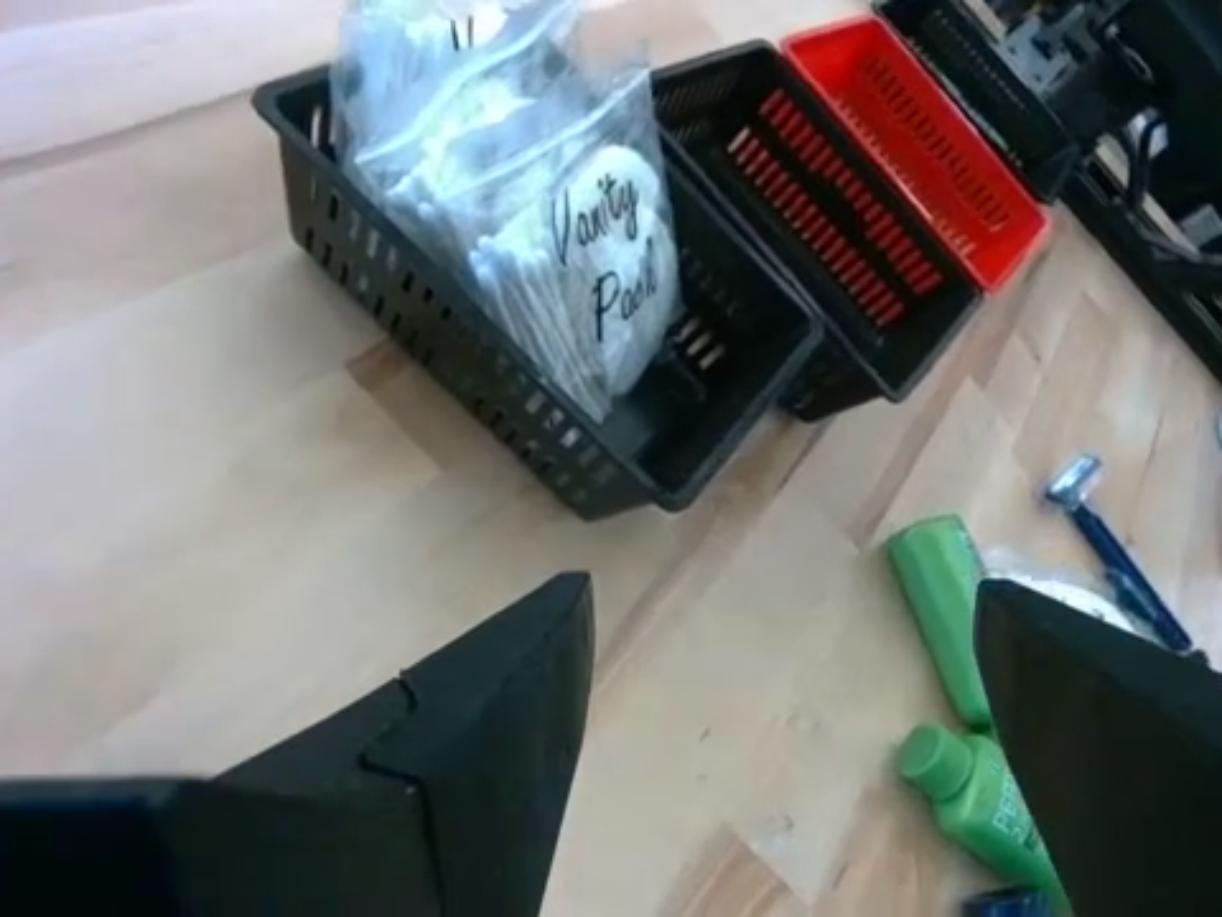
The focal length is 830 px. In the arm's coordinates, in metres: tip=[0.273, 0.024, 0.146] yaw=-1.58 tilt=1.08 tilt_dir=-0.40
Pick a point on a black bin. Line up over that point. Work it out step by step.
Black bin: at (622, 462)
Spot straight below the gripper: (425, 807)
Offset right in the picture: about 0.017 m
Offset up in the picture: about 0.079 m
Picture right, in the arm's axes = (cos(yaw), sin(yaw)) = (cos(-1.58), sin(-1.58)) = (-0.009, -1.000)
Picture up, in the arm's axes = (-sin(yaw), cos(yaw)) = (1.000, -0.009)
Move = offset right * picture right + offset up * picture up = 0.017 * (-0.009, -1.000) + 0.079 * (1.000, -0.009) = (0.079, -0.018) m
New position = tip + move = (0.273, 0.024) + (0.079, -0.018) = (0.352, 0.006) m
Distance to move = sqrt(0.079^2 + (-0.018)^2) = 0.081 m
Lined up before moving (within 0.02 m)? 0.081 >= 0.02, so no
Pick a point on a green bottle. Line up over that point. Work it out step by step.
Green bottle: at (955, 767)
Spot straight below the gripper: (425, 807)
Offset right in the picture: about 0.166 m
Offset up in the picture: about 0.029 m
Picture right, in the arm's axes = (cos(yaw), sin(yaw)) = (cos(-1.58), sin(-1.58)) = (-0.009, -1.000)
Picture up, in the arm's axes = (-sin(yaw), cos(yaw)) = (1.000, -0.009)
Move = offset right * picture right + offset up * picture up = 0.166 * (-0.009, -1.000) + 0.029 * (1.000, -0.009) = (0.028, -0.166) m
New position = tip + move = (0.273, 0.024) + (0.028, -0.166) = (0.301, -0.142) m
Distance to move = sqrt(0.028^2 + (-0.166)^2) = 0.168 m
Lined up before moving (within 0.02 m)? 0.168 >= 0.02, so no
